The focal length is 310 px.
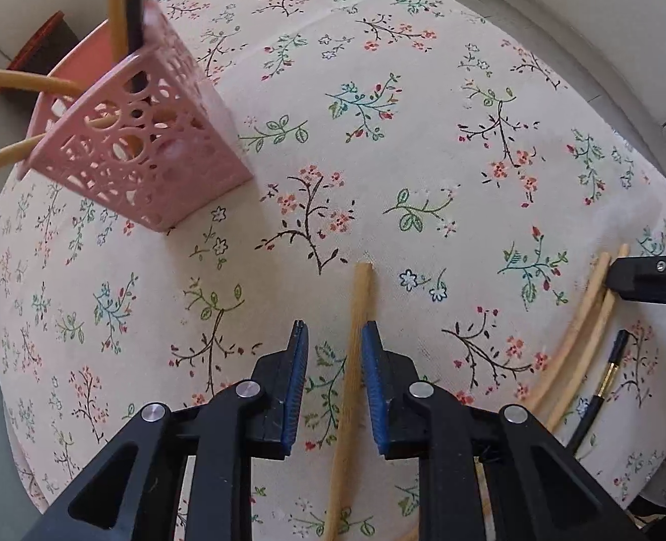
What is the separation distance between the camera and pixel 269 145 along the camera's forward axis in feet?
0.538

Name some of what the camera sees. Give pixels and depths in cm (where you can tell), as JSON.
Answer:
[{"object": "gold band", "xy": [607, 379]}, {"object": "single wooden chopstick", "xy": [354, 358]}, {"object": "floral tablecloth", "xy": [387, 126], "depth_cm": 15.6}]

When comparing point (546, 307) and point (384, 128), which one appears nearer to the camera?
point (546, 307)

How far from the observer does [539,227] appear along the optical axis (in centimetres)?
13.6

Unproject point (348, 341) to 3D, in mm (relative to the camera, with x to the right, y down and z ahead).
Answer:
(7, 32, 140)

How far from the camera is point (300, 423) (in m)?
0.136

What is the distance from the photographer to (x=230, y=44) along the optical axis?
19.0cm

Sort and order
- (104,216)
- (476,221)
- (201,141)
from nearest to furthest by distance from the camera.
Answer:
(201,141), (476,221), (104,216)

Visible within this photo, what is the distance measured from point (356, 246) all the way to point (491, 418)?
0.098m

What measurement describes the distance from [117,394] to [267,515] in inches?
4.58

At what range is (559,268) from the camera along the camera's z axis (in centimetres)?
13.1

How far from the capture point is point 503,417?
0.216ft

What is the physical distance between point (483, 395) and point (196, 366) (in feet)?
0.475

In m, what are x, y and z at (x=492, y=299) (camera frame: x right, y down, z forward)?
(0.076, 0.015, 0.134)

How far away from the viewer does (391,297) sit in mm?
141

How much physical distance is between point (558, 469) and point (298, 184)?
0.160 metres

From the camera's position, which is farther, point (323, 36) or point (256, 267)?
point (323, 36)

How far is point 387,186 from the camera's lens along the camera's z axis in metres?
0.150
